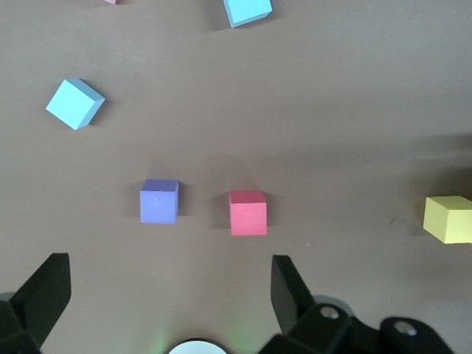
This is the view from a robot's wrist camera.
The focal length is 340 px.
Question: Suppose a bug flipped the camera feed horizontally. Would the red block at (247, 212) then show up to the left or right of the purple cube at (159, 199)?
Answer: left

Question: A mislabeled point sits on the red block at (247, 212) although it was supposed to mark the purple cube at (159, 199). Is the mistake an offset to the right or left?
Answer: right

